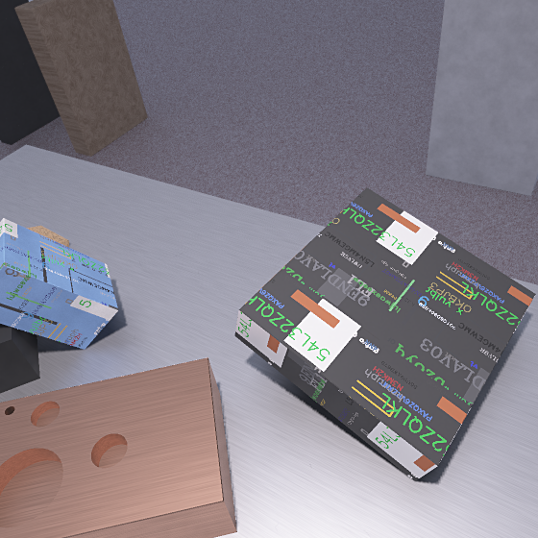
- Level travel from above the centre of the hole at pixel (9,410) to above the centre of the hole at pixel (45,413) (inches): 1.0
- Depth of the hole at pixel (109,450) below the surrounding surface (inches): 0.5
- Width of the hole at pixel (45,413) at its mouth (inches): 0.7
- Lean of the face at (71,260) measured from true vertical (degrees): 37
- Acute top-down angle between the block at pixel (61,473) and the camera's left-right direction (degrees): 10
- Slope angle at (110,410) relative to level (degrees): 0
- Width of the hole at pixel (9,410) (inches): 0.3
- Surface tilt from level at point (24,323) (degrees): 90
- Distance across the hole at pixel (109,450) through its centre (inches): 0.9
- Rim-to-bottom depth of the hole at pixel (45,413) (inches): 0.3
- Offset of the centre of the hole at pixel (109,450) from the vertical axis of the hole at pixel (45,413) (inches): 2.3
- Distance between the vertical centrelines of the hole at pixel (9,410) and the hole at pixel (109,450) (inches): 3.3
